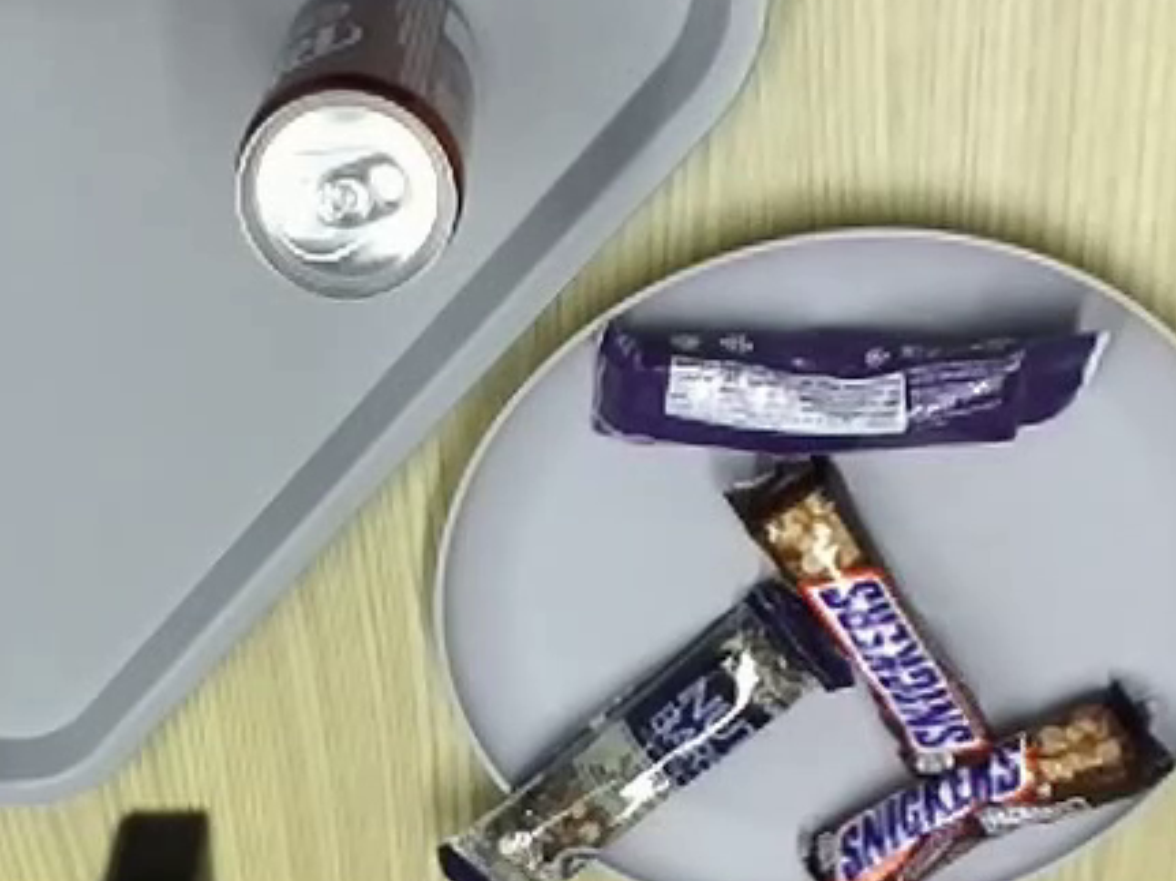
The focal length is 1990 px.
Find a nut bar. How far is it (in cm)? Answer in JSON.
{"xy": [754, 666], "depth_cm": 65.4}
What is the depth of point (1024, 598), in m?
0.654
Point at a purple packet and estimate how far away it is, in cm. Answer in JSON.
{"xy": [789, 394], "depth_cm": 59.1}
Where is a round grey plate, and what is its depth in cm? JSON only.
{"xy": [1070, 535], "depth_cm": 64.0}
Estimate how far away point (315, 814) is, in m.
0.732
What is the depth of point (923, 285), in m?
0.594
